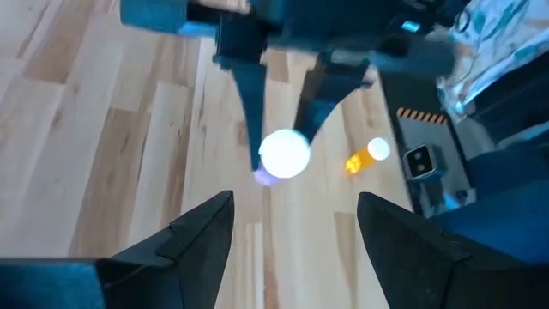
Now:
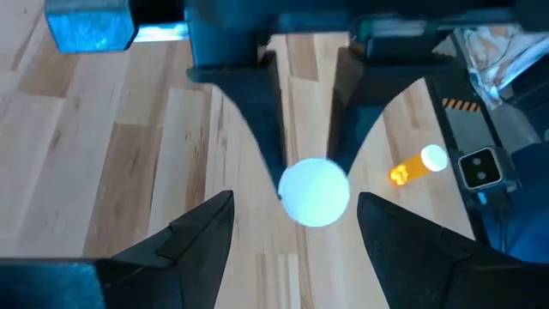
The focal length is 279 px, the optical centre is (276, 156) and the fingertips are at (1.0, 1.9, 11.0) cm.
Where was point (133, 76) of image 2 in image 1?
[126, 70]
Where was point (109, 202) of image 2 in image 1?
[102, 173]
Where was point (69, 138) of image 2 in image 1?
[68, 119]
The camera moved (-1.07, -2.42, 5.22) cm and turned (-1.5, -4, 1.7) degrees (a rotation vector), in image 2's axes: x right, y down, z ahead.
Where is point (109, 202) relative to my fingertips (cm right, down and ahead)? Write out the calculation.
Match in image 1: (102, 173)
Lens distortion: small
Corrected for the turn = (102, 173) rotated by (1.5, 4, -1.7) degrees = (129, 170)
Disparity in y = 170 − 202 = -32 px
Pixels from centre = 170 − 156 = 14 px
Depth = (focal length × move down − pixels from centre × move ahead) / disparity = (279 × (-2.42) − 14 × 5.22) / (-32) = (-675.18 − 73.08) / (-32) = -748.26 / (-32) = 23.4 cm
Right of the camera ≈ -14.2 cm
Down from the camera ≈ 3.8 cm
From the fingertips = (right, down, depth) − fingertips = (-14.2, 3.8, 23.4) − (1.0, 1.9, 11.0) = (-15.2, 1.9, 12.4) cm
Would the fingertips close on that exact spot? no
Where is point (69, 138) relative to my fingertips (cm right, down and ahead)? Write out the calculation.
Match in image 1: (68, 119)
Lens distortion: small
Corrected for the turn = (68, 119) rotated by (1.5, 4, -1.7) degrees = (95, 119)
Disparity in x = 95 − 69 = 26 px
Pixels from centre = 95 − 276 = -181 px
Depth = (focal length × move right − pixels from centre × move ahead) / disparity = (279 × (-1.07) − (-181) × 5.22) / 26 = (-298.53 − (-944.82)) / 26 = 646.29 / 26 = 24.9 cm
Right of the camera ≈ -18.7 cm
Down from the camera ≈ -1.6 cm
From the fingertips = (right, down, depth) − fingertips = (-18.7, -1.6, 24.9) − (1.0, 1.9, 11.0) = (-19.7, -3.5, 13.9) cm
Would the fingertips close on that exact spot? no
